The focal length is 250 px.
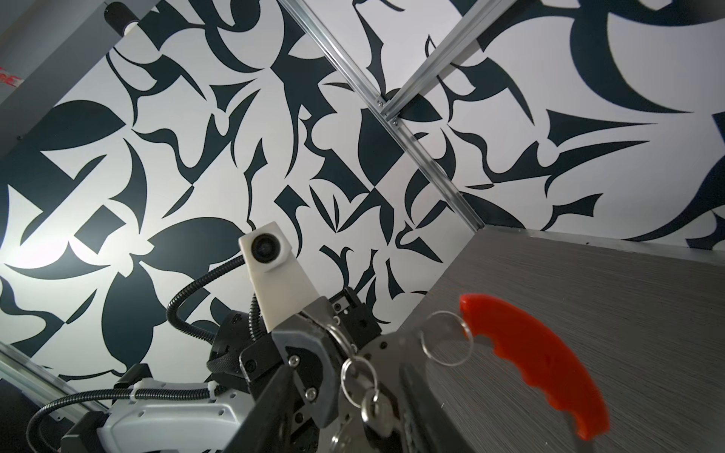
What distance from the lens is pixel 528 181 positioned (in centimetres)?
50.4

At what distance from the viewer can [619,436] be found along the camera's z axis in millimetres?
277

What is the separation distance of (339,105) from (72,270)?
2.458 ft

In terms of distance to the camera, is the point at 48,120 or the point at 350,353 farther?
the point at 48,120

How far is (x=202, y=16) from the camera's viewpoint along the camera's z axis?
23.57 inches

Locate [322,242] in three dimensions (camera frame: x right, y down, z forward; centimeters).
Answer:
(-6.6, 3.5, 70.7)

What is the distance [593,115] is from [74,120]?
0.97 meters

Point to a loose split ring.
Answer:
[445,339]

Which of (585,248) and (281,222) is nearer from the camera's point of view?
(585,248)

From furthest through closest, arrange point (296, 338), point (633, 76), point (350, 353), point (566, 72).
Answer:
point (566, 72), point (633, 76), point (296, 338), point (350, 353)

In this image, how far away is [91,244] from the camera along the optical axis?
0.60m

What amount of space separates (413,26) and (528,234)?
1.580 ft

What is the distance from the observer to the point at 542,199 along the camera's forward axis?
1.683 ft

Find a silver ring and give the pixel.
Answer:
(359, 376)

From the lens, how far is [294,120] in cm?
66.1

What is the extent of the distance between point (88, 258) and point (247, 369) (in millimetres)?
690

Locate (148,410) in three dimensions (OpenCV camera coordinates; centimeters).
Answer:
(-23.1, 19.8, 29.6)

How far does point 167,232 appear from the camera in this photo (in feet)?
2.06

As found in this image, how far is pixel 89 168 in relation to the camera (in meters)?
0.58

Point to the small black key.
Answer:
(372, 410)
